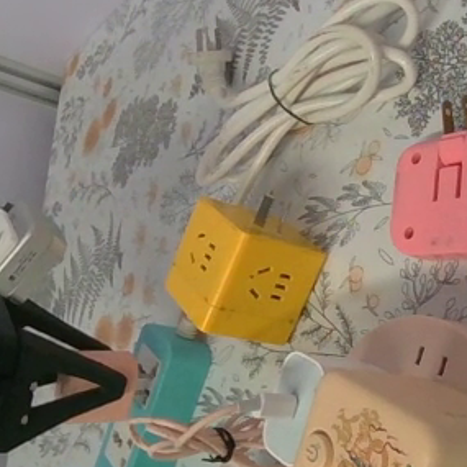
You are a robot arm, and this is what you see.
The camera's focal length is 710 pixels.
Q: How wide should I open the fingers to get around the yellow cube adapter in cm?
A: approx. 7.7cm
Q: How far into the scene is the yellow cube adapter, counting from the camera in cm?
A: approx. 36.5cm
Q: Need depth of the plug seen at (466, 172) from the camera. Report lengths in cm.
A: approx. 30.5cm
